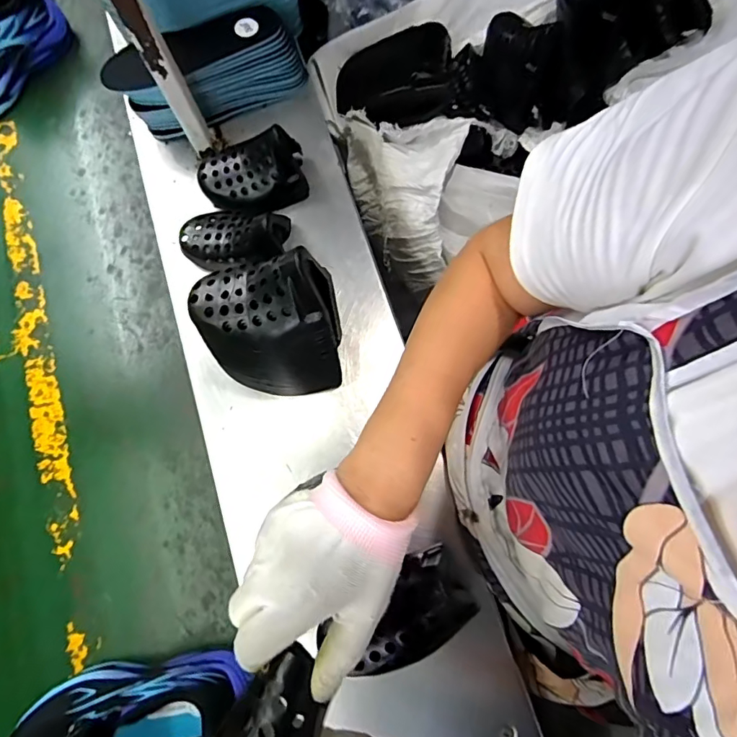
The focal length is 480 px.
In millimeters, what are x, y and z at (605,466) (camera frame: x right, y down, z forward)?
(113, 46, 228)

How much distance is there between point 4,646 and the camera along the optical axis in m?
0.502

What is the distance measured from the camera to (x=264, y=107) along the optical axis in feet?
1.969

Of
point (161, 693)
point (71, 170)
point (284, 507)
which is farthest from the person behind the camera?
point (71, 170)

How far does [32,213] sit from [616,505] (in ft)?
2.324

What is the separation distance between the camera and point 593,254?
0.802 ft

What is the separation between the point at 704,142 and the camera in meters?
0.190

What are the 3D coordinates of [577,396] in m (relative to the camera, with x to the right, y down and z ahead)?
(0.106, 0.014, 0.242)

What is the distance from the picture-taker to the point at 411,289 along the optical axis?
785 millimetres

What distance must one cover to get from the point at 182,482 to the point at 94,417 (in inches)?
4.98

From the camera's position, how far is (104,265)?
1.922 ft

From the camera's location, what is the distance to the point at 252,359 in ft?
1.507

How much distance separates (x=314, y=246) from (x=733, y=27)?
2.153ft

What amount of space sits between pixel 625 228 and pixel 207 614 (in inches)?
19.90

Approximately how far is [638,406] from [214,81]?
1.862 feet

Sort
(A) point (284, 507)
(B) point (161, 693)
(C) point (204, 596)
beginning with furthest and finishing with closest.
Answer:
(C) point (204, 596) → (B) point (161, 693) → (A) point (284, 507)

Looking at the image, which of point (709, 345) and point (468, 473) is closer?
point (709, 345)

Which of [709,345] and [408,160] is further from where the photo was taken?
[408,160]

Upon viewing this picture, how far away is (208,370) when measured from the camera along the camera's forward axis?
537mm

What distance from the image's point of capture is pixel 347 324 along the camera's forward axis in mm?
538

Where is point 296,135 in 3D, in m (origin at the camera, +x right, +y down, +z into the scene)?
(-0.088, -0.285, 0.587)

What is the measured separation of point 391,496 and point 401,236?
50.5 centimetres

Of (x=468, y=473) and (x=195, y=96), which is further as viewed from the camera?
(x=195, y=96)
